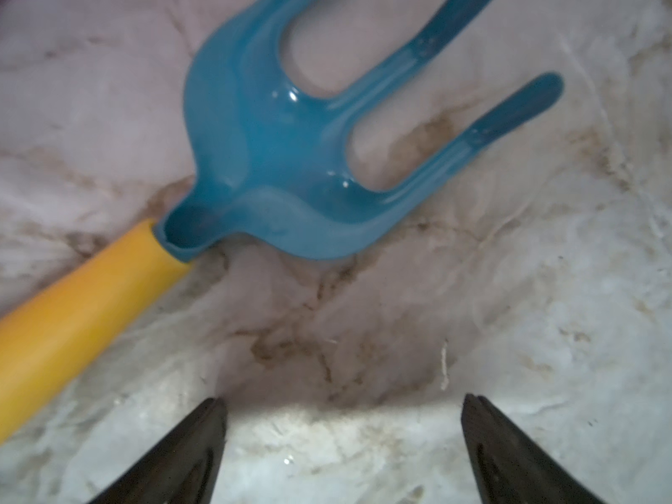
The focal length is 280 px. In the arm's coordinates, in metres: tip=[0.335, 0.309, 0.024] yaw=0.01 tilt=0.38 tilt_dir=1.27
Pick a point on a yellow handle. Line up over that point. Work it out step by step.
Yellow handle: at (18, 363)
Where the gripper would land: (345, 396)
Offset right in the picture ≈ -0.083 m
Offset up in the picture ≈ 0.027 m
Picture right, in the arm's axes = (cos(yaw), sin(yaw)) = (cos(0.01), sin(0.01)) = (1.000, 0.010)
Picture up, in the arm's axes = (-sin(yaw), cos(yaw)) = (-0.010, 1.000)
Move = offset right · picture right + offset up · picture up = -0.083 · (1.000, 0.010) + 0.027 · (-0.010, 1.000) = (-0.083, 0.026) m
New position = tip + move = (0.335, 0.309) + (-0.083, 0.026) = (0.252, 0.335) m
Distance to move = √((-0.083)² + 0.026²) = 0.087 m
Lined up already (within 0.02 m)? 0.087 ≥ 0.02, so no
